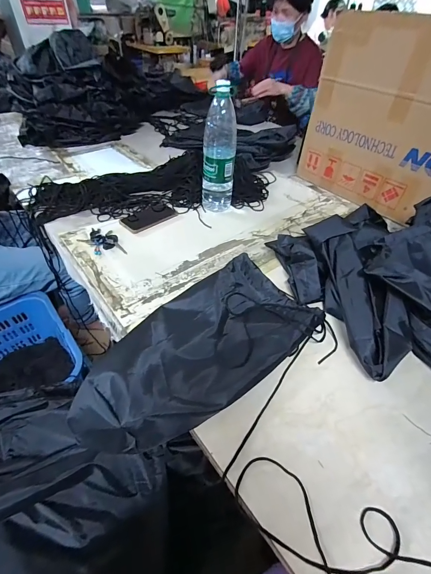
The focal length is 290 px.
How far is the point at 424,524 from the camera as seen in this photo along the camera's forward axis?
14.62 inches

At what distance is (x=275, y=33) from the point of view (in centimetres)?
138.0

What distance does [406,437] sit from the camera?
0.449m

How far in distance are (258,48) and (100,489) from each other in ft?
6.268

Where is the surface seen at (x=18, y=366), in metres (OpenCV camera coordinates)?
(-0.711, 0.288, 1.051)

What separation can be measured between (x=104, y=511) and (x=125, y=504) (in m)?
0.036

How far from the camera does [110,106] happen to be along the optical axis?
1187mm

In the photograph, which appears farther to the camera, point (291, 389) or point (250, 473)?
point (291, 389)

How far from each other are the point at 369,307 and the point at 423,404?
0.592 feet

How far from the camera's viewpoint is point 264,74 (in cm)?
157.9

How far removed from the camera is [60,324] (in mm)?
902

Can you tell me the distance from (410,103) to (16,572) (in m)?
1.197

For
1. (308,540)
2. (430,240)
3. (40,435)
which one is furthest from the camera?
(430,240)

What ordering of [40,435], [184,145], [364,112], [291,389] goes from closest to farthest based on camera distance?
1. [291,389]
2. [40,435]
3. [364,112]
4. [184,145]

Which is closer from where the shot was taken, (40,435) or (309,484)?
(309,484)

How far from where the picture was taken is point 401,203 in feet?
2.843

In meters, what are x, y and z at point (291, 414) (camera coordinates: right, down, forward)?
(0.120, 0.203, 0.464)

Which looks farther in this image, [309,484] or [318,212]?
[318,212]

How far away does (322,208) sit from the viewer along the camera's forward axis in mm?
921

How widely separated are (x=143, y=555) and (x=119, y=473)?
150 millimetres

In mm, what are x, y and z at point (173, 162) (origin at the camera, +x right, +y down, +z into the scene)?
(-149, -443, 1035)

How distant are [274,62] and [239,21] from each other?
1021 mm

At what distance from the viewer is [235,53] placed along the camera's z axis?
232.9 centimetres
